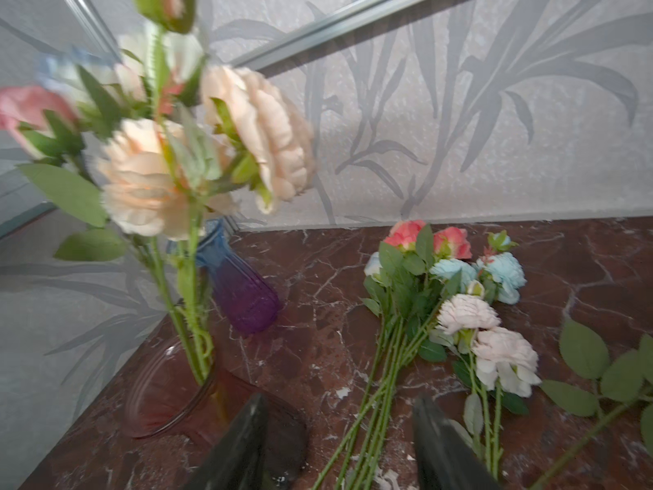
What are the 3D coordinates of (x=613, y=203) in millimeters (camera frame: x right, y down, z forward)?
(510, -69, 471)

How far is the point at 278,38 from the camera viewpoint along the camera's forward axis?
0.528m

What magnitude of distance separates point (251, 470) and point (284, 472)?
1.102 feet

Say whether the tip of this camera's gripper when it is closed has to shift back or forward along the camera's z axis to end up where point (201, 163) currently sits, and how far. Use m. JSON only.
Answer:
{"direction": "forward", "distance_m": 0.050}

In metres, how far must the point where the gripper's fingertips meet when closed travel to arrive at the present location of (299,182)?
0.100

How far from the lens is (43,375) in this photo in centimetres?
59.3

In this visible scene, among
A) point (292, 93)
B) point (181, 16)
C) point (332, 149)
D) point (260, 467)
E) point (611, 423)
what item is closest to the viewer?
point (260, 467)

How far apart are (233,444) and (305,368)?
0.421m

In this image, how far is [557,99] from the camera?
0.420m

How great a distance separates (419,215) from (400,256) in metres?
0.205

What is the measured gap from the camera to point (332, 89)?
21.66 inches

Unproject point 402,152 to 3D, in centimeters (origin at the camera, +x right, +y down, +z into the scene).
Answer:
(16.0, -18.3, 57.5)

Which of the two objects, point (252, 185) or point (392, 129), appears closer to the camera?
point (252, 185)

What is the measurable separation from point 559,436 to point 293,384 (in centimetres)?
35.0

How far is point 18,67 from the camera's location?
56.5 cm

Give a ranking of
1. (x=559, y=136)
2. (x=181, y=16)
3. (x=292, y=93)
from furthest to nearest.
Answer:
(x=292, y=93)
(x=559, y=136)
(x=181, y=16)

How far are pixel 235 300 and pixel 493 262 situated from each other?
0.437 metres

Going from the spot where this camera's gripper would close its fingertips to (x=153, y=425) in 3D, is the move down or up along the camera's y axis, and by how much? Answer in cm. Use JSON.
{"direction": "down", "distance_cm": 9.5}

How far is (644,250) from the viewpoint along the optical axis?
393 mm

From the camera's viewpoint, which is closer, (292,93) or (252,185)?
(252,185)

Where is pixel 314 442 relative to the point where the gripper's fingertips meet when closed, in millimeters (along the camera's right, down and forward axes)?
(-18, 203, 285)

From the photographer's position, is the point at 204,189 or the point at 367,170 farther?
the point at 367,170

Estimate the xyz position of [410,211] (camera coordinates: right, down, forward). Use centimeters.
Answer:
(20.2, -7.5, 65.4)

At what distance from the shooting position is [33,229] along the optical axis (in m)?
0.583

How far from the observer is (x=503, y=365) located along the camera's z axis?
315 millimetres

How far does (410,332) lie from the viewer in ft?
1.358

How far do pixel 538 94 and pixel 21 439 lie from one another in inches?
44.08
